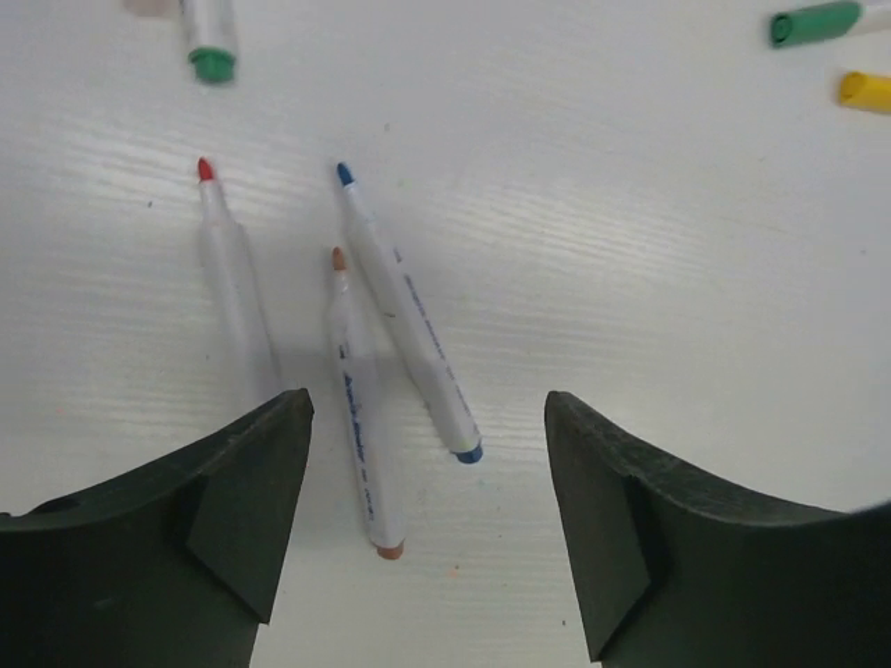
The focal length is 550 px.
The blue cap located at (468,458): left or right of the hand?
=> right
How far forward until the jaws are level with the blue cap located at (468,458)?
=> 1.2 centimeters
